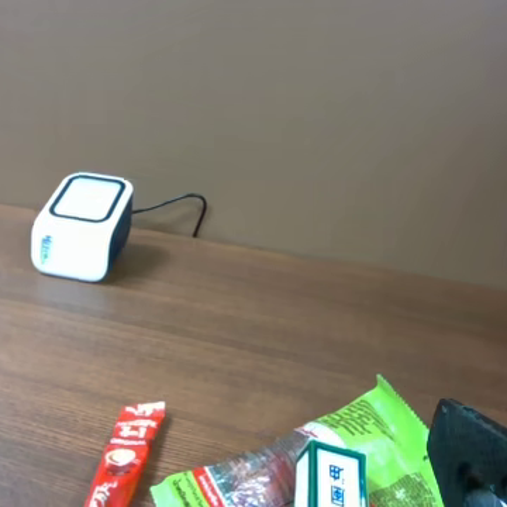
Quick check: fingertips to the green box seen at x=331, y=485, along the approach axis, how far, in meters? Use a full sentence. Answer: The approach-axis offset between the TCP and the green box seen at x=331, y=485 is 0.089 meters.
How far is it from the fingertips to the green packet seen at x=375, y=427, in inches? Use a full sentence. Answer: From the fingertips, the distance to the green packet seen at x=375, y=427 comes to 9.1 inches.
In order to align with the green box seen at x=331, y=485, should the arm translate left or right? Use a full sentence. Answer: The green box seen at x=331, y=485 lies to the gripper's right.
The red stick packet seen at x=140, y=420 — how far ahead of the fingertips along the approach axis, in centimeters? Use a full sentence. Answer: Measured along the approach axis, the fingertips are short of the red stick packet seen at x=140, y=420 by 17.4 centimeters.
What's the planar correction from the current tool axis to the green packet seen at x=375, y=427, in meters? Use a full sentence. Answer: The in-plane displacement from the gripper axis to the green packet seen at x=375, y=427 amounts to 0.104 meters to the right and 0.149 meters down.
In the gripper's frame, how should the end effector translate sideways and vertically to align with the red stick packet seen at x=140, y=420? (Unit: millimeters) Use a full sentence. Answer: The in-plane displacement from the gripper axis to the red stick packet seen at x=140, y=420 amounts to 51 millimeters to the left and 174 millimeters down.
